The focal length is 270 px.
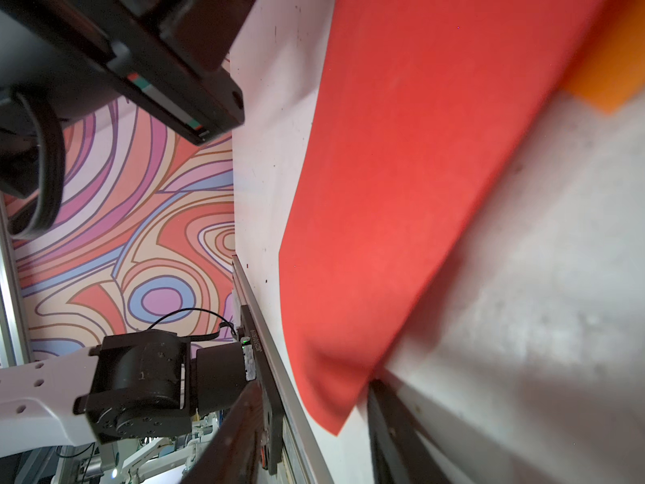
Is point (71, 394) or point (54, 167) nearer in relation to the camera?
point (54, 167)

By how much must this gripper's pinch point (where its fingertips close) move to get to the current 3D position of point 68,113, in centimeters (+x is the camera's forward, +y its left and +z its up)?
(1.0, 9.9, 9.7)

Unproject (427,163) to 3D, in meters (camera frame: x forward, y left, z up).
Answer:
(0.058, -0.022, 0.016)

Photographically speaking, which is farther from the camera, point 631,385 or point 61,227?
point 61,227

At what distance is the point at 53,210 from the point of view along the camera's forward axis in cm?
10.4

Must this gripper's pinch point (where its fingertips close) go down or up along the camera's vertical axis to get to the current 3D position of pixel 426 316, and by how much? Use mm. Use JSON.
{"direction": "up", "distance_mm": 32}

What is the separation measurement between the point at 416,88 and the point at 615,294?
48mm

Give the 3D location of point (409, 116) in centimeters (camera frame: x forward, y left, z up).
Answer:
(6.1, -2.0, 2.6)

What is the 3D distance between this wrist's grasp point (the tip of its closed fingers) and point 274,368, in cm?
16.5

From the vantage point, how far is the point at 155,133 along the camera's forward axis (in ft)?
1.65

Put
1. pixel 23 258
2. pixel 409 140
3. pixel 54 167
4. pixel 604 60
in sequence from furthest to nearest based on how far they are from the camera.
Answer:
pixel 23 258, pixel 54 167, pixel 409 140, pixel 604 60

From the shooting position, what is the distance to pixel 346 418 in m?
0.12

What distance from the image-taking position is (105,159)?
0.48m

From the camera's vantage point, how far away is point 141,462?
94.7cm

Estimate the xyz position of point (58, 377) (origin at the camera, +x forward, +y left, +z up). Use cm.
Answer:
(23.0, 22.6, -10.8)

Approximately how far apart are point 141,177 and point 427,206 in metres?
0.59

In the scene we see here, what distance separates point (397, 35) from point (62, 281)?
2.156 feet

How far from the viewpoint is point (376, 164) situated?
7.4cm

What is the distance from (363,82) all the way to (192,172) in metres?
0.54

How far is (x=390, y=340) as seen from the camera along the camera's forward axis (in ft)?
0.27

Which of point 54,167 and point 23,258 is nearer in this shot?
point 54,167

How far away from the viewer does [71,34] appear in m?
0.08

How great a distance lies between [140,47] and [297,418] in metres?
0.20

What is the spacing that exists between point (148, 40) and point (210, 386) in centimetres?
28.3

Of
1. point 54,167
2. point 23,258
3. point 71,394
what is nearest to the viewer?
point 54,167

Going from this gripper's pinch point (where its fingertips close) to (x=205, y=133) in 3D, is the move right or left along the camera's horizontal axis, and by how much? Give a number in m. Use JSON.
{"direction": "left", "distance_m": 0.052}

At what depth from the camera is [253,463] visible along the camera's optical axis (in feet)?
0.27
